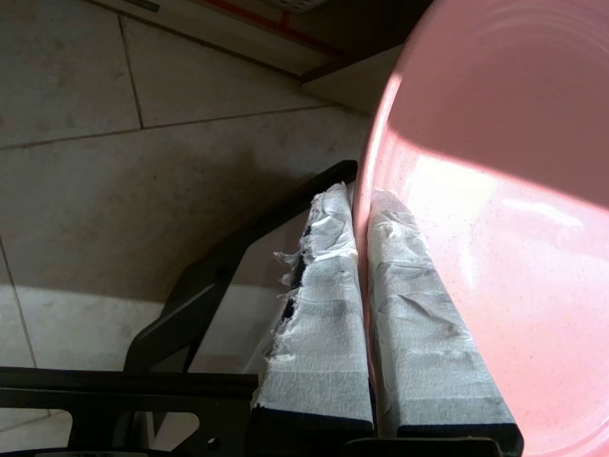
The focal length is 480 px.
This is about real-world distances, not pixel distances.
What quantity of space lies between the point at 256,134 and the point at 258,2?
0.168m

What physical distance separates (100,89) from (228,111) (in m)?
0.158

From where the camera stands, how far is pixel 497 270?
0.165 m

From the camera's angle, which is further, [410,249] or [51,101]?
[51,101]

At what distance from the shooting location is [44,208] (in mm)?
573

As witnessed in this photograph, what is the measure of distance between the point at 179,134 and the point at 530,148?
52.8cm

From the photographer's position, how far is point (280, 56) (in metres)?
0.567

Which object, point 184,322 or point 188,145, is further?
point 188,145

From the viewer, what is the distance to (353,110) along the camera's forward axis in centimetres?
71.7

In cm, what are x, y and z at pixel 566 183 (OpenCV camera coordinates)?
(9.8, -1.7, 17.4)

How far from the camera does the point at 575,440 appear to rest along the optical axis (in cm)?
16.5

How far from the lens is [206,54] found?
627 millimetres

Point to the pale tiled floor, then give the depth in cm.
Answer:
(66, 204), 58.2 cm

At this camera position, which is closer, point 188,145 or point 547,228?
point 547,228

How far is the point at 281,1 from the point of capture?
55.7 centimetres

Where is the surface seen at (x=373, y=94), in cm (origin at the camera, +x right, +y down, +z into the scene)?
(8.8, -16.8, 60.1)

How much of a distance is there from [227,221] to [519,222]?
0.529 metres

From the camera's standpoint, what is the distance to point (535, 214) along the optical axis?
0.559ft
